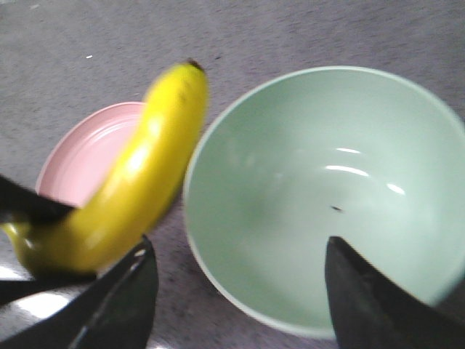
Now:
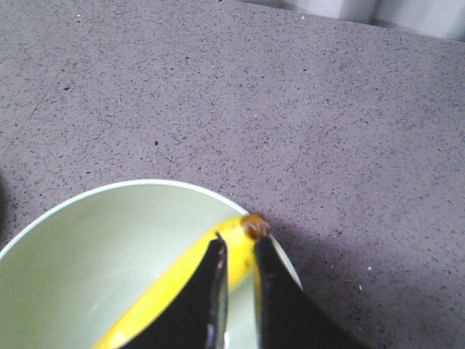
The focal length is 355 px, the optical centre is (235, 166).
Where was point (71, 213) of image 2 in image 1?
[247, 109]
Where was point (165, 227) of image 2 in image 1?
[318, 120]
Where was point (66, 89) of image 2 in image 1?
[220, 56]
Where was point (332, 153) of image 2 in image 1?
out of view
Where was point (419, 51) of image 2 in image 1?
out of view
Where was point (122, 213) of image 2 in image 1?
[283, 109]
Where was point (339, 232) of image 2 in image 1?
out of view
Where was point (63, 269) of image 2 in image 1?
[244, 159]
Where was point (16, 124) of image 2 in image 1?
hidden
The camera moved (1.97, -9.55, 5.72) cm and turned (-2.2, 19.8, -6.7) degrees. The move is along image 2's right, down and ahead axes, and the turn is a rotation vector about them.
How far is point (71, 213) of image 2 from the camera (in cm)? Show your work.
In image 1: (247, 109)
Lens distortion: small
Corrected for the turn = (247, 109) rotated by (2.2, -19.8, 6.7) degrees = (129, 86)
Disparity in y = 86 - 213 = -127 px
Pixels from centre = 86 - 166 = -80 px
Depth = (focal length × move down - pixels from centre × move ahead) / disparity = (355 × (-9.55) - (-80) × 5.72) / (-127) = (-3390.25 - (-457.6)) / (-127) = -2932.65 / (-127) = 23.1 cm
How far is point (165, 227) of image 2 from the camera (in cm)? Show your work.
In image 1: (318, 120)
Lens distortion: small
Corrected for the turn = (318, 120) rotated by (2.2, -19.8, 6.7) degrees = (200, 110)
Disparity in y = 110 - 227 = -117 px
Pixels from centre = 110 - 166 = -56 px
Depth = (focal length × move down - pixels from centre × move ahead) / disparity = (355 × (-9.55) - (-56) × 5.72) / (-117) = (-3390.25 - (-320.32)) / (-117) = -3069.93 / (-117) = 26.2 cm
